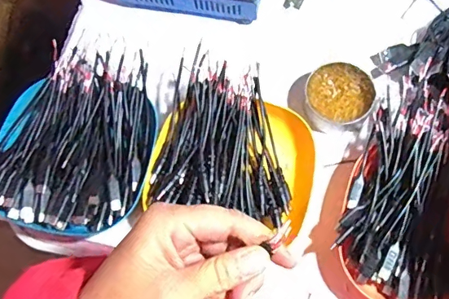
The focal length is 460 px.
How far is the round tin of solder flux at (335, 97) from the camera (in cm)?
42.8
